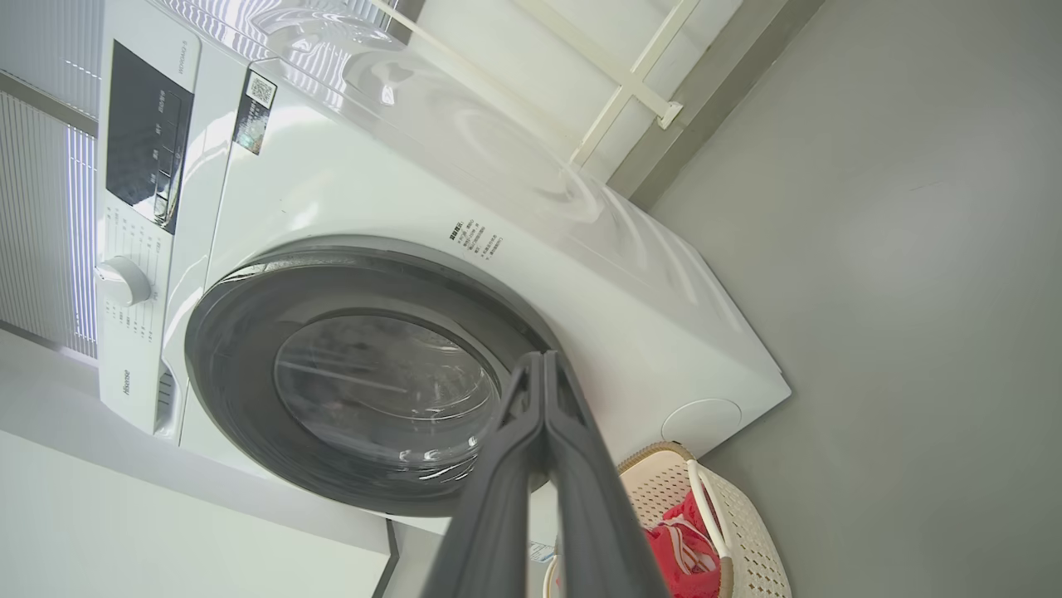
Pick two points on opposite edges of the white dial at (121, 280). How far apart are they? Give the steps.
Actual size ≈ 5.6 cm
Edges: (113, 257), (130, 306)
Apparent size = √((130 - 113)² + (306 - 257)²) = 52 px
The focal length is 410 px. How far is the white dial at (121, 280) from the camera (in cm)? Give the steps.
Depth = focal length · actual size / apparent size = 410 · 5.6 / 52 = 44.2 cm
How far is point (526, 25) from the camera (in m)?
1.08
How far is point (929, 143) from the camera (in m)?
0.54
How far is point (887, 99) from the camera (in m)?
0.63
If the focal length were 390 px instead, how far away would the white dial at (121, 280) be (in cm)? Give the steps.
Depth = focal length · actual size / apparent size = 390 · 5.6 / 52 = 42.0 cm
